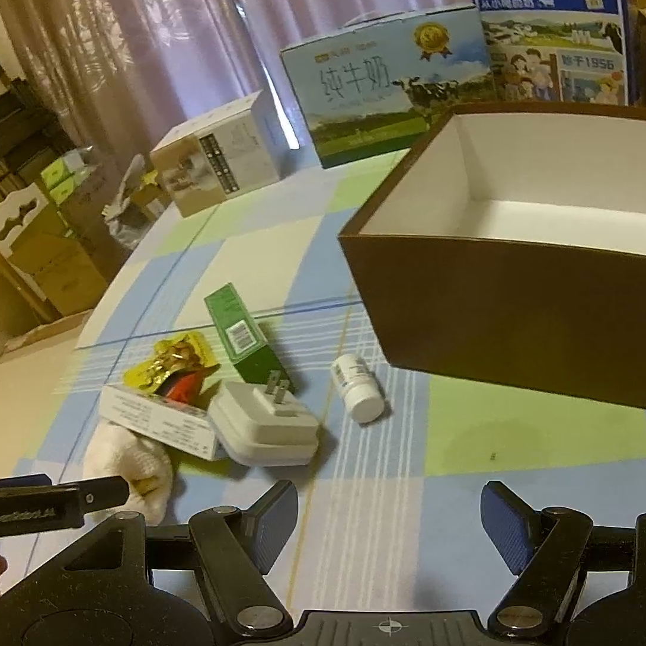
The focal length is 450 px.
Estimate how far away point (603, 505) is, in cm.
22.8
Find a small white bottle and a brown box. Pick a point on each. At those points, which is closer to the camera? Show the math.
Small white bottle: pixel (355, 383), depth ~ 30.0 cm
Brown box: pixel (622, 255), depth ~ 18.0 cm
Depths: 18.0 < 30.0
Closer: brown box
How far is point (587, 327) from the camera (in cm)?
22.5
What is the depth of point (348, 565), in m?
0.246
